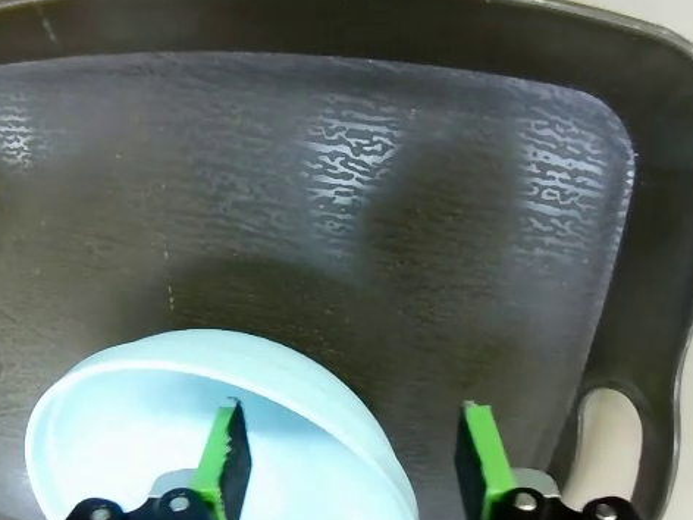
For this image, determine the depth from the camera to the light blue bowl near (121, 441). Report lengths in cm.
17 cm
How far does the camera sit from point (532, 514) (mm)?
105 mm
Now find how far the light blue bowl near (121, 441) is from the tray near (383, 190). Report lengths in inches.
5 in
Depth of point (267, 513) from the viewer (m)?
0.18 m
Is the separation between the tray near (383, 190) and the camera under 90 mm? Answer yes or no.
No
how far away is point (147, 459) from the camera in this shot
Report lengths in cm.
18 cm
